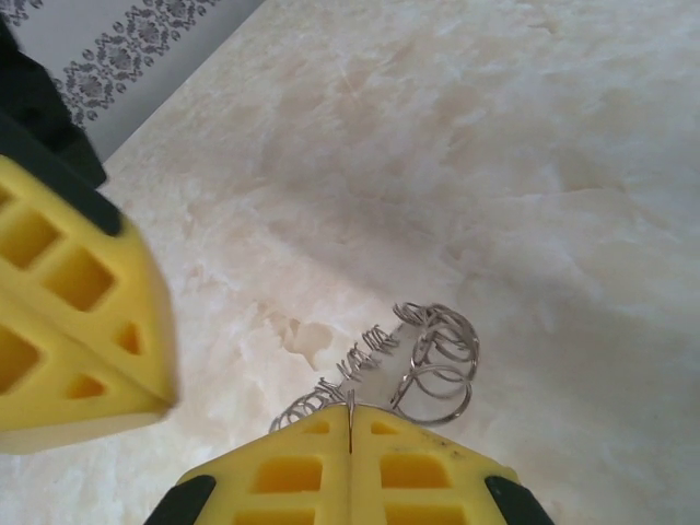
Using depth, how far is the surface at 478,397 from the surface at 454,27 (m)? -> Close to 0.347 m.
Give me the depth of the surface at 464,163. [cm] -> Looks like 30.4 cm.
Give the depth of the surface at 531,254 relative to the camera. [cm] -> Roughly 24.3 cm.
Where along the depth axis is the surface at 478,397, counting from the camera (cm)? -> About 21.4 cm from the camera.
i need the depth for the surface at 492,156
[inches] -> Depth: 11.6 in.
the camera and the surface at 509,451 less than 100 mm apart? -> No
